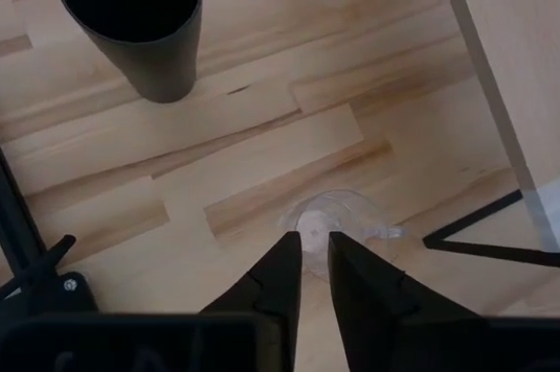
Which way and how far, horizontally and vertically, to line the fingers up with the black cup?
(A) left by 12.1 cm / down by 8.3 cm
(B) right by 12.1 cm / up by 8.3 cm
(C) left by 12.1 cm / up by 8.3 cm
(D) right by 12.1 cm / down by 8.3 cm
C
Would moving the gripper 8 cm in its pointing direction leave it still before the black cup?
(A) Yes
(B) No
A
